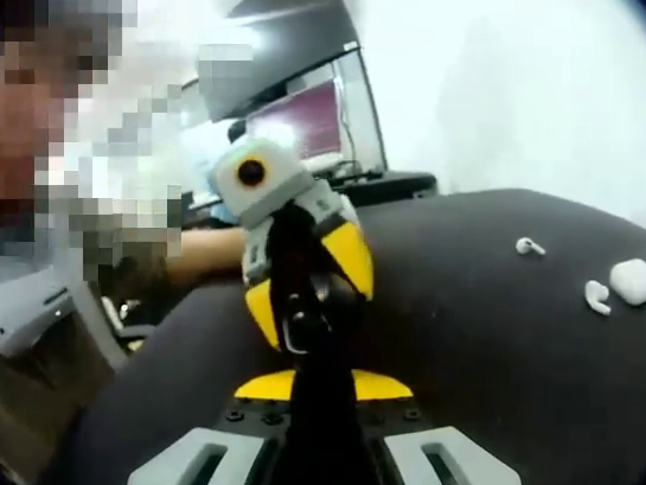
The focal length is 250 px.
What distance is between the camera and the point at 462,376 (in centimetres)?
9.5

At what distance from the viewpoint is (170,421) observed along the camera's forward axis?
94mm

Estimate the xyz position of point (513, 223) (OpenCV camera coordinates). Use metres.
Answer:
(0.266, -0.031, 0.275)

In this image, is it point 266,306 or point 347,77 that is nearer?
point 266,306

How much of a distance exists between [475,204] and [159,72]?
3.294m

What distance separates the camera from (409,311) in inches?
6.35

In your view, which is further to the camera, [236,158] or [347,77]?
[347,77]

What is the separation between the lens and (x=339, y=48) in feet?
1.441

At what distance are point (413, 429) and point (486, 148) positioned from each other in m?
0.854

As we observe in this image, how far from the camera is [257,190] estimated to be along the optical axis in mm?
203

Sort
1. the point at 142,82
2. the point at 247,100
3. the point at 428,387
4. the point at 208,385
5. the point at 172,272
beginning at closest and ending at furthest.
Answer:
1. the point at 428,387
2. the point at 208,385
3. the point at 172,272
4. the point at 247,100
5. the point at 142,82

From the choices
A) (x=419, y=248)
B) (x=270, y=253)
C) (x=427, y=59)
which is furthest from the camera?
(x=427, y=59)

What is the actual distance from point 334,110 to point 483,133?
0.490 m

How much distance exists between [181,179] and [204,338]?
274.2cm

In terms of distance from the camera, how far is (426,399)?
0.090 metres

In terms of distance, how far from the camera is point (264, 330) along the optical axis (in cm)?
12.7

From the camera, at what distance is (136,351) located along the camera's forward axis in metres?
0.168

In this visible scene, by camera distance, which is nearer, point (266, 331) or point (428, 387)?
point (428, 387)

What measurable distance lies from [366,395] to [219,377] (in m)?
0.100

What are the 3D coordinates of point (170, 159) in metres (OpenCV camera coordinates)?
(-1.701, -0.949, 2.311)

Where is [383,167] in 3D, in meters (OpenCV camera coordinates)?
(0.566, -0.709, 2.241)

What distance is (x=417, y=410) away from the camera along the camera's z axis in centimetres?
6.7
